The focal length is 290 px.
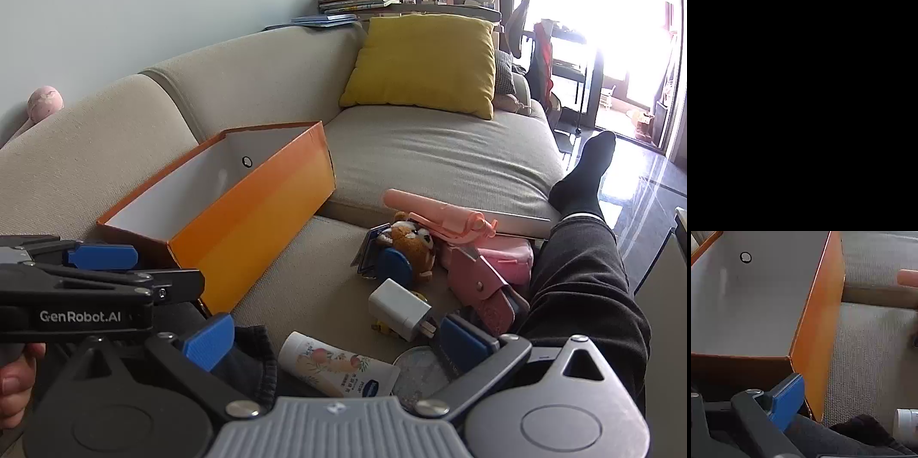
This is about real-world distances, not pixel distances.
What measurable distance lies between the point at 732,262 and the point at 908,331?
0.327m

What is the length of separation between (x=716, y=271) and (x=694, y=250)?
5.4 cm

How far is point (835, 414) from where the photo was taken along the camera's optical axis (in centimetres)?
33.3

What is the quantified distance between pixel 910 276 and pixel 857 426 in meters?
0.259

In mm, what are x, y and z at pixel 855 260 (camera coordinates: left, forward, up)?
(-97, 547, 167)

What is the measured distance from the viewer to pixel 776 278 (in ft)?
1.709

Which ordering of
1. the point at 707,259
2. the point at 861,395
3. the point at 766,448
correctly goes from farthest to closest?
the point at 707,259, the point at 861,395, the point at 766,448

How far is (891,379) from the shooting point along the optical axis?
0.357m

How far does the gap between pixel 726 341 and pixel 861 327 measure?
0.669 feet

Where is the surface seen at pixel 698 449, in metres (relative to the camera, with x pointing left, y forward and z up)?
(0.029, 0.069, -0.028)

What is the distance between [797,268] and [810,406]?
0.294 meters

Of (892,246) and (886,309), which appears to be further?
(892,246)

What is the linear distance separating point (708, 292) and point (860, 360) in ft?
0.832

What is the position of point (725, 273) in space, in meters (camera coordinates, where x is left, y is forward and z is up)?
(0.141, 0.478, 0.117)

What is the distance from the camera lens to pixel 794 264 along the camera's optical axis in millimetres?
502

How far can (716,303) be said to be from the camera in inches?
17.70

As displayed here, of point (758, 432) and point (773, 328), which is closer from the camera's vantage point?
point (758, 432)

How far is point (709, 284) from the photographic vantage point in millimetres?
435

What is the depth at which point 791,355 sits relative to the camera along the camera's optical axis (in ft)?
0.784

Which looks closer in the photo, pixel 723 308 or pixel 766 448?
pixel 766 448

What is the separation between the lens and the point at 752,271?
51.9 centimetres

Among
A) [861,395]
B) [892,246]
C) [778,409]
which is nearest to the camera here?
[778,409]

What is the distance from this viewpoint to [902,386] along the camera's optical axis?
1.138 feet
